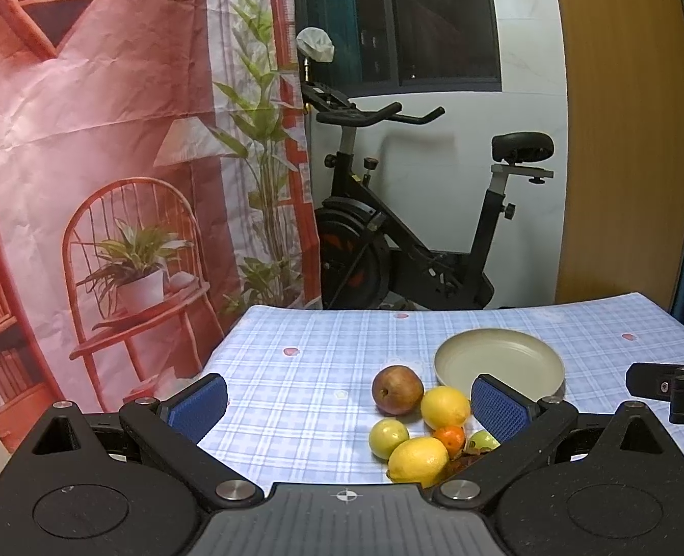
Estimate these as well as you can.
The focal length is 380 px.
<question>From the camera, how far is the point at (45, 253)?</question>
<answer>About 63.7 centimetres.</answer>
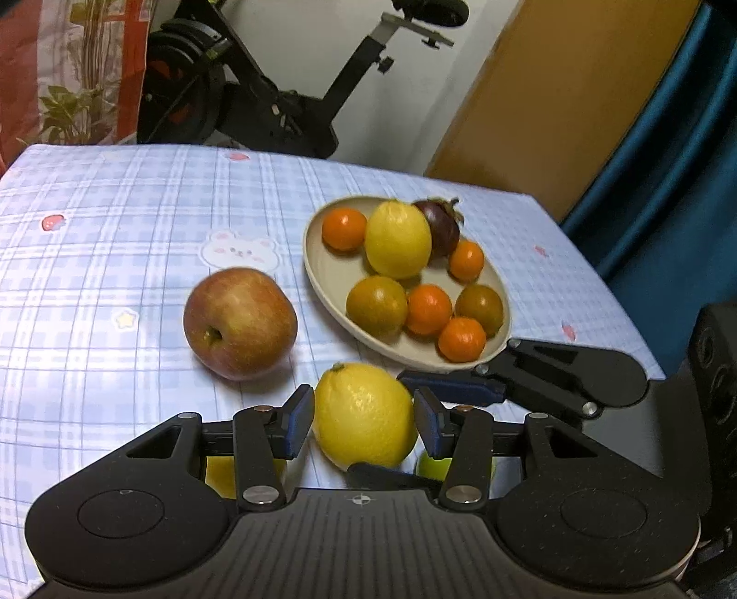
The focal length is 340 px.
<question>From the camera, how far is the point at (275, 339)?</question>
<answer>About 16.8 centimetres.</answer>
